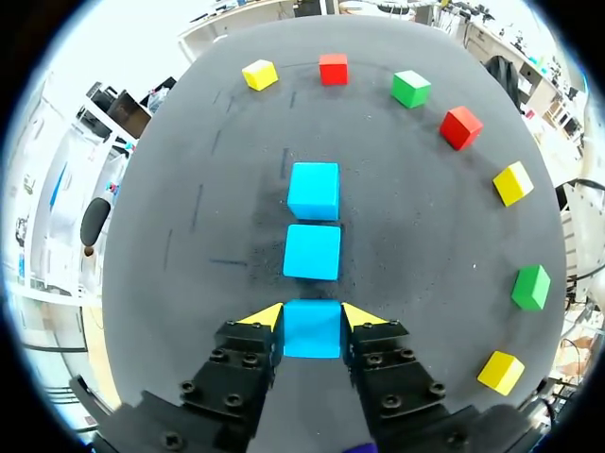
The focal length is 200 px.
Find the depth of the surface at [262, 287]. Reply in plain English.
The depth of the surface at [262, 287] is 5.4 inches.
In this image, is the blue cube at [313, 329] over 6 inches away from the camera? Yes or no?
no
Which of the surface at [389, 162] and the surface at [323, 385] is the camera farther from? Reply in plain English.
Comparing the surface at [389, 162] with the surface at [323, 385], the object at greater depth is the surface at [389, 162].
